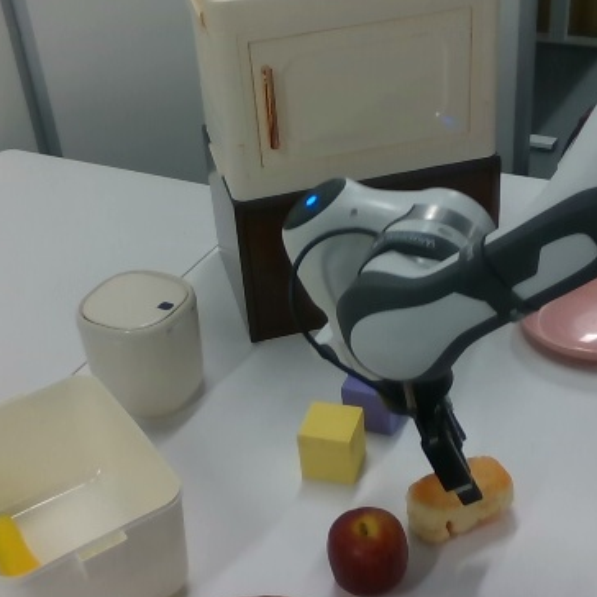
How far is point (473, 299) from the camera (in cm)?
71.3
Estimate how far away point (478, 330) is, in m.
0.73
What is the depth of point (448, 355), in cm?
75.2
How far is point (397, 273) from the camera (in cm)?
75.8
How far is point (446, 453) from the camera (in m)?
0.92
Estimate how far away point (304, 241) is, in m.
0.84
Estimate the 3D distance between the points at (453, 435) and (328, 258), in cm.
23.6
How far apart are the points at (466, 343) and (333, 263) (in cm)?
15.3
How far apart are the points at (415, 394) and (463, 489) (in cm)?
11.4
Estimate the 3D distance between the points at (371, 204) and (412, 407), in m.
0.21
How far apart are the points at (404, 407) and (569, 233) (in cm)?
32.1
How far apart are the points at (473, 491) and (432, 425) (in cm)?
8.0
